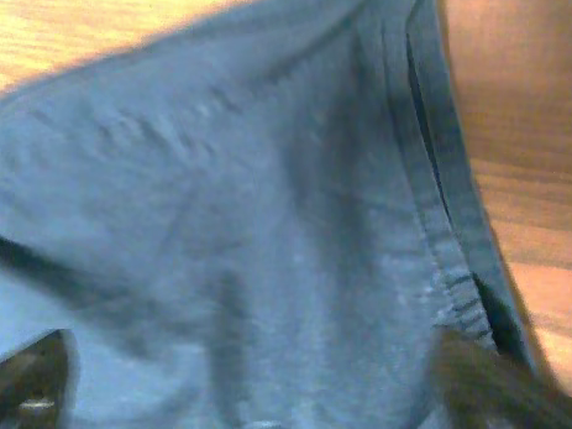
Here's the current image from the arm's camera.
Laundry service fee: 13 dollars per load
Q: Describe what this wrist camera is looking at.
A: A piece of blue fabric with stitched edges lies on a brown wooden surface, with some wrinkles and shadowed folds across it. Two dark, blurry shapes, likely the gripper's fingers, show at the bottom left and bottom right corners.
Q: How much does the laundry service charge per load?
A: 13 dollars
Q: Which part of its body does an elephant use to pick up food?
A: Its trunk
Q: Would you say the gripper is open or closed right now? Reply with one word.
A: Open
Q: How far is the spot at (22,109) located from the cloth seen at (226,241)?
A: 157 mm
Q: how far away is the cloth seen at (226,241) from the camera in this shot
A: 208 mm
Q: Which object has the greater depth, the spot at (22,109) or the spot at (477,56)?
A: the spot at (22,109)
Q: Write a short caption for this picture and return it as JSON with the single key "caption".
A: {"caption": "Wrinkled blue fabric on a wooden surface"}
